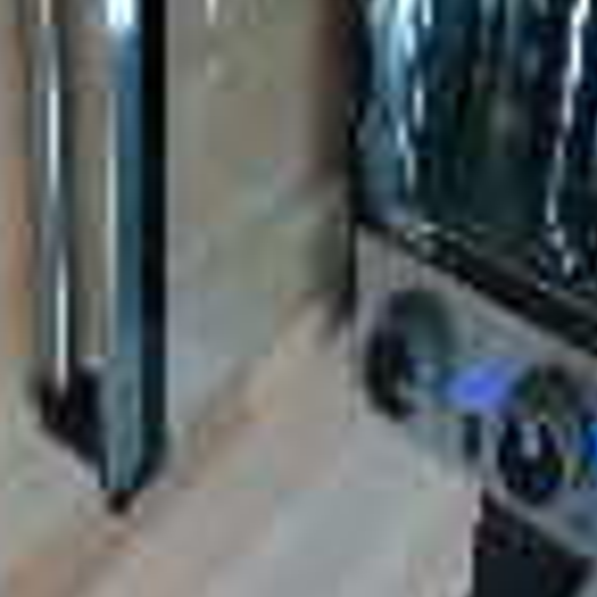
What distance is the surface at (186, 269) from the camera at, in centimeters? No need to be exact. 38 cm
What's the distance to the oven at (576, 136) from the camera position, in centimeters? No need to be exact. 42 cm
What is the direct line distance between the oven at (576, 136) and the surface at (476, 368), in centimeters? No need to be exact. 9 cm
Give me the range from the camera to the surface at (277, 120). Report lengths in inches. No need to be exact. 16 in
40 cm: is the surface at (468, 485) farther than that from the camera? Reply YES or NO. YES
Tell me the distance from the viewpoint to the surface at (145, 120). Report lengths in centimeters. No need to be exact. 30 cm
